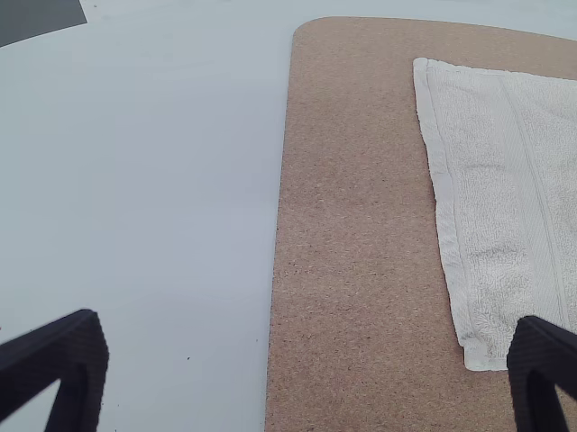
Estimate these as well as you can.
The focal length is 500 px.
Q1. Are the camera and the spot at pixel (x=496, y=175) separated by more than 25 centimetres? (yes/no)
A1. Yes

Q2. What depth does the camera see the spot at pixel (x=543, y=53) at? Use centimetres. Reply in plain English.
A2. About 42.5 centimetres.

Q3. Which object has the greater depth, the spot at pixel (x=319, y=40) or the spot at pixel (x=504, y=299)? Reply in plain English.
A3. I'd go with the spot at pixel (x=319, y=40).

